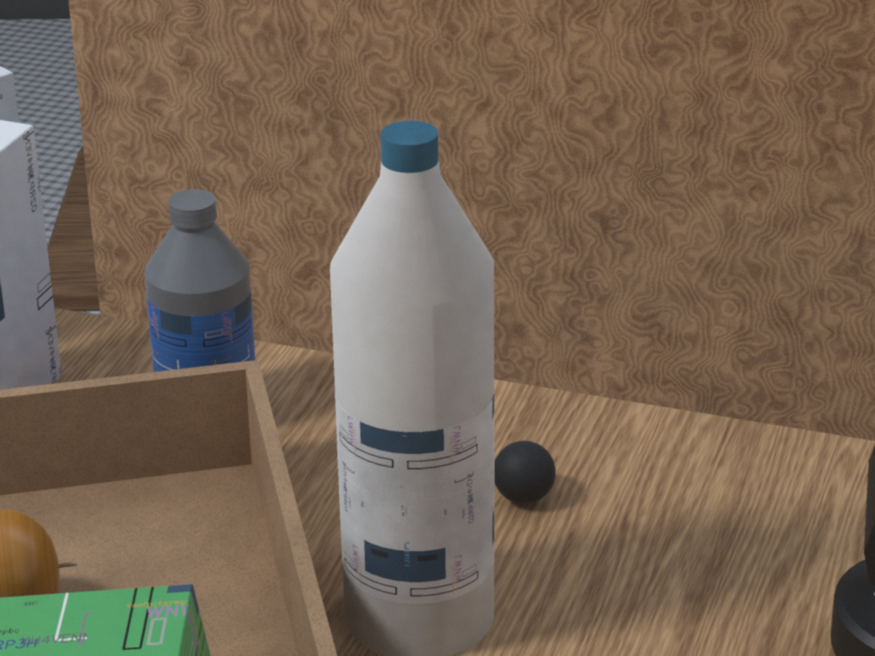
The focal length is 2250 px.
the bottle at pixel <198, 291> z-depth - 1.43 m.
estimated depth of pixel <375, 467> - 1.23 m.
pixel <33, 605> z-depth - 1.17 m.
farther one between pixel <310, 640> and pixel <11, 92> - Pixel <11, 92>.
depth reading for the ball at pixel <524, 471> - 1.39 m.
